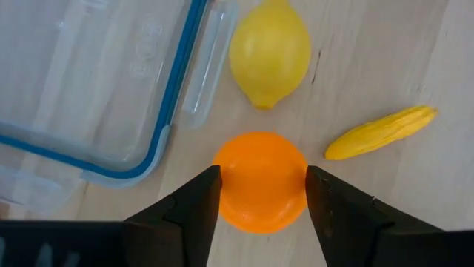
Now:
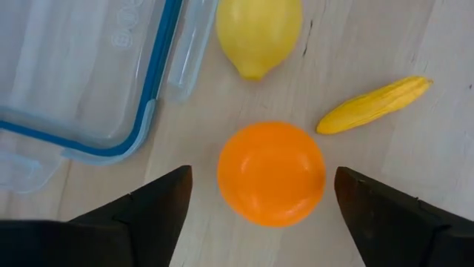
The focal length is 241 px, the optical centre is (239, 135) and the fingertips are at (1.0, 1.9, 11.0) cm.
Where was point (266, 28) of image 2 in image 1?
[276, 62]
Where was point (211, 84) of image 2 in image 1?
[223, 111]
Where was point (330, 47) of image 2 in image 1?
[338, 76]
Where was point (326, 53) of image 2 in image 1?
[334, 82]
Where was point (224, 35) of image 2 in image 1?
[236, 66]
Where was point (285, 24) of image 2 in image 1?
[295, 58]
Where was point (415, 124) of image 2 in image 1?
[422, 151]
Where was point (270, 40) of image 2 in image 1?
[280, 72]
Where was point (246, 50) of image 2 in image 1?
[258, 81]
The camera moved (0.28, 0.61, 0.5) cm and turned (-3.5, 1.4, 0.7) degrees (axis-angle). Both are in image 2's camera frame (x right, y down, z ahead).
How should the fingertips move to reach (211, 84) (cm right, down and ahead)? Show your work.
Same point in image 1: (223, 111)
Lens distortion: small, but the parallax is too slight for a reliable depth
Depth ≈ 13.8 cm
Right of the camera = (x − centre x) × depth / focal length = (211 − 239) × 13.8 / 241 = -1.6 cm
Down from the camera = (y − centre y) × depth / focal length = (84 − 135) × 13.8 / 241 = -2.9 cm
Offset = (right, down, depth) − fingertips = (-1.6, -2.9, 13.8) − (1.0, 1.9, 11.0) = (-2.6, -4.8, 2.8) cm
If I closed now, would that point be between the fingertips? no
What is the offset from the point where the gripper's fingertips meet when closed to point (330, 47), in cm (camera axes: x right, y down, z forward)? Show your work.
Same point in image 1: (338, 76)
Lens distortion: small
Without the rotation = (338, 76) rotated by (3.5, -1.4, -0.7) degrees = (332, 60)
Parallax in y = 60 − 47 = 13 px
Pixels from centre = 60 − 135 = -75 px
Depth = (focal length × move down − pixels from centre × move ahead) / parallax = (241 × 0.61 − (-75) × 0.5) / 13 = (147.01 − (-37.5)) / 13 = 184.51 / 13 = 14.2 cm
Right of the camera = (x − centre x) × depth / focal length = (330 − 239) × 14.2 / 241 = 5.4 cm
Down from the camera = (y − centre y) × depth / focal length = (47 − 135) × 14.2 / 241 = -5.2 cm
Offset = (right, down, depth) − fingertips = (5.4, -5.2, 14.2) − (1.0, 1.9, 11.0) = (4.4, -7.1, 3.2) cm
If I closed now, would that point be between the fingertips? no
